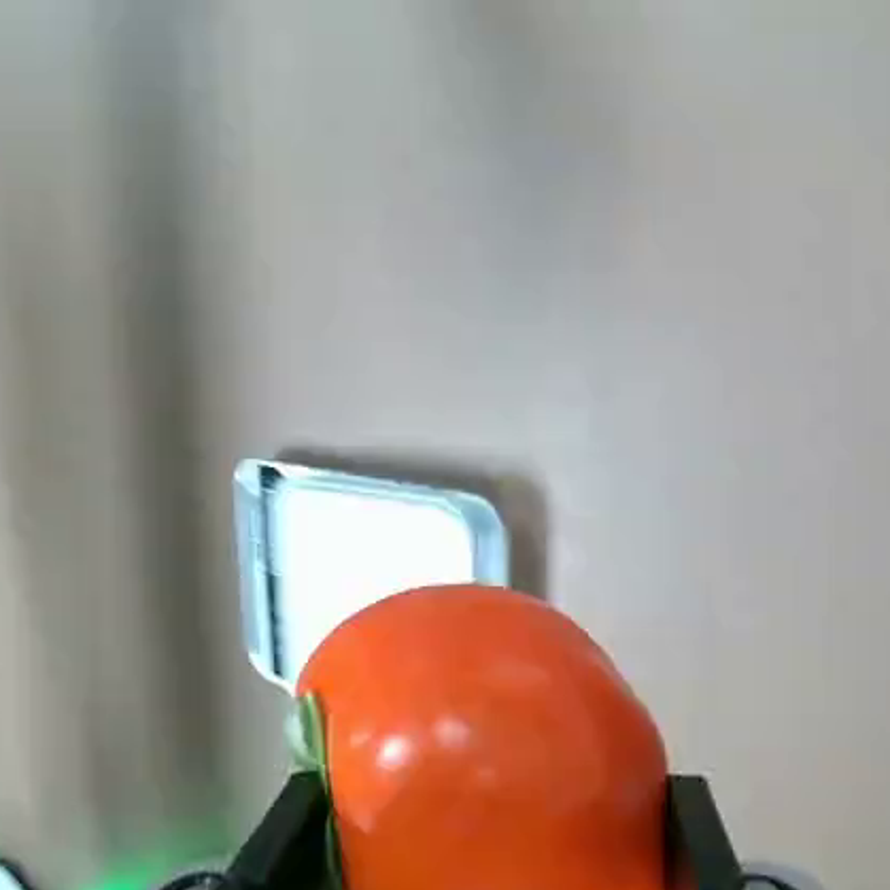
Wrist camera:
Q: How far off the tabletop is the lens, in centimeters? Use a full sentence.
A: The lens's height over the tabletop is 34.5 cm.
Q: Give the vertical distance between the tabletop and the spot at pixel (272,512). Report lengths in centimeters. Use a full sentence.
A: The spot at pixel (272,512) is 2.9 cm above the tabletop.
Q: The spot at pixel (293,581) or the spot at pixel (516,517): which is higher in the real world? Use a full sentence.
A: Of the spot at pixel (293,581) and the spot at pixel (516,517), the spot at pixel (293,581) is higher.
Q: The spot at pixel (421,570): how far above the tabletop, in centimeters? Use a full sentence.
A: The spot at pixel (421,570) is 3.2 cm above the tabletop.
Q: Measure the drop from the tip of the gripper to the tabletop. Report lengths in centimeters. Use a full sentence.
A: The tool tip's height over the tabletop is 23.2 cm.
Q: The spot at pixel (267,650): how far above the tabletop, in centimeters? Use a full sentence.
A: The spot at pixel (267,650) is 2.5 cm above the tabletop.
